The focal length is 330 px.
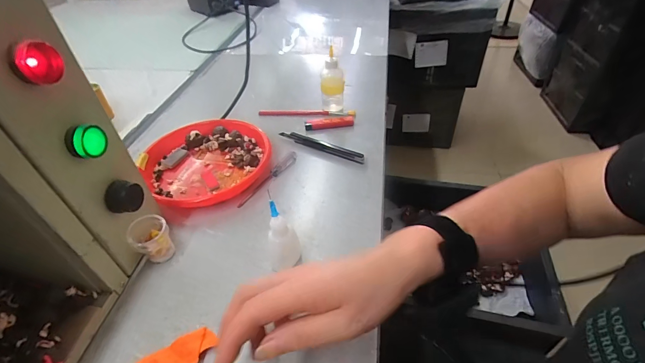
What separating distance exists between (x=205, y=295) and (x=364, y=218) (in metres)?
0.194

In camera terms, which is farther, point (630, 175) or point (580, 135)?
point (580, 135)

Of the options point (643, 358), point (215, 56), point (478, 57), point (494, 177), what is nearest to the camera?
point (643, 358)

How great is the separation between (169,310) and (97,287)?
72mm

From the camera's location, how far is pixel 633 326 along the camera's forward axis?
17.4 centimetres

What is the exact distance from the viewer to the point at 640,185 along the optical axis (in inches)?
9.36

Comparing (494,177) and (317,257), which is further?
(494,177)

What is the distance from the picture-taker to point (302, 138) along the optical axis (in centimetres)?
50.3

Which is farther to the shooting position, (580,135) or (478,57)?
(580,135)

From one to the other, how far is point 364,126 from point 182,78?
455 mm

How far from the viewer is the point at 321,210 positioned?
40.2 cm

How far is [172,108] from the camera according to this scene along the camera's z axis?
0.623 m

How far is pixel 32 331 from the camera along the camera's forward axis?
27.3cm

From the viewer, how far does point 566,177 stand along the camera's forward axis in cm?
30.4

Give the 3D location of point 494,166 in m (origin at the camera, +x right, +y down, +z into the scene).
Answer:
(0.912, -0.082, 1.733)

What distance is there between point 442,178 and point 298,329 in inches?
66.71

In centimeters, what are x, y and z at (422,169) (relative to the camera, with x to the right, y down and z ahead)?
(54.0, -6.3, 176.8)

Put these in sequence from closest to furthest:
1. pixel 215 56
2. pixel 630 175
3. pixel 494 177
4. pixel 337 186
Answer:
1. pixel 630 175
2. pixel 337 186
3. pixel 215 56
4. pixel 494 177

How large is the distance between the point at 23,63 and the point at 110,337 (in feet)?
0.775

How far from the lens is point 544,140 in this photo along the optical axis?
174.4 cm

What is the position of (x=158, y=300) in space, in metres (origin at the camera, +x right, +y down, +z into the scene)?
(-0.162, 0.117, 0.323)

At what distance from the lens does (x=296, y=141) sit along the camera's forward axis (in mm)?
512

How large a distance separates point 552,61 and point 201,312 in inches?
99.45
